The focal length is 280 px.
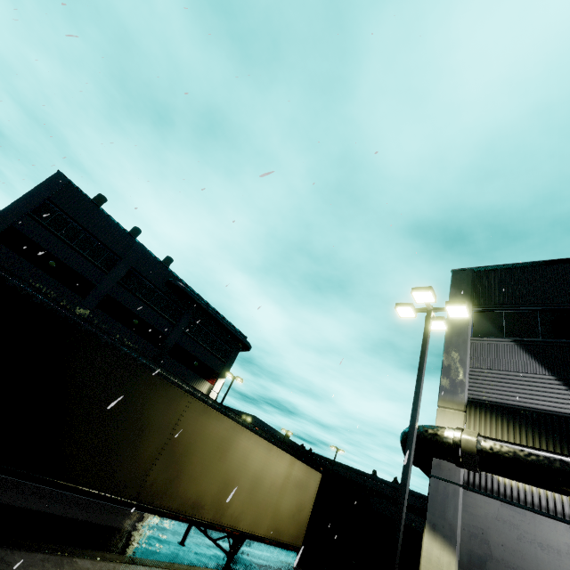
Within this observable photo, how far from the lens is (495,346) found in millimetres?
11984

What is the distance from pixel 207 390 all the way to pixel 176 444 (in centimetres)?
2637

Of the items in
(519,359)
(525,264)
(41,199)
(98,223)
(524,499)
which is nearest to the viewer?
(524,499)

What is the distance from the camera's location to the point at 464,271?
589 inches

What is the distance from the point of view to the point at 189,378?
30484 mm

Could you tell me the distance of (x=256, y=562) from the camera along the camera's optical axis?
1183cm

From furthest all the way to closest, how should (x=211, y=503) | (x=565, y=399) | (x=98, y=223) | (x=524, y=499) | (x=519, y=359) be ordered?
(x=98, y=223), (x=519, y=359), (x=565, y=399), (x=524, y=499), (x=211, y=503)

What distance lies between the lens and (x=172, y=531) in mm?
10617

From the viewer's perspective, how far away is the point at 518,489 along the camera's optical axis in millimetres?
8953

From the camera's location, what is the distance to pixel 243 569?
10383 millimetres

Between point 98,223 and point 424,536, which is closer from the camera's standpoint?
point 424,536

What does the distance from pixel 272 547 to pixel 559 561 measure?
43.4 feet

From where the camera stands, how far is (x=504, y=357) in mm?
11547

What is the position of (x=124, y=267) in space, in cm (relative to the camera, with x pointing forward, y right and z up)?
(2628, -1482, 160)

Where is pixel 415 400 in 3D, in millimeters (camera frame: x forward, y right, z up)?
(8852, 4052, -3582)

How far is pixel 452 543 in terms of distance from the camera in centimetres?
882

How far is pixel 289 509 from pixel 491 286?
13237 mm

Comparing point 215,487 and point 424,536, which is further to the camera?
point 424,536

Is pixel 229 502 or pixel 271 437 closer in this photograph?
pixel 229 502

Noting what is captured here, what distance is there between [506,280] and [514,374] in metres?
4.85

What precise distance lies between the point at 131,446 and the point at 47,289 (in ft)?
71.7

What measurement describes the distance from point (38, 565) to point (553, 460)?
1209 cm

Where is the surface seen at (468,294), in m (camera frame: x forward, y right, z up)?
(14.00, 8.99, -0.46)
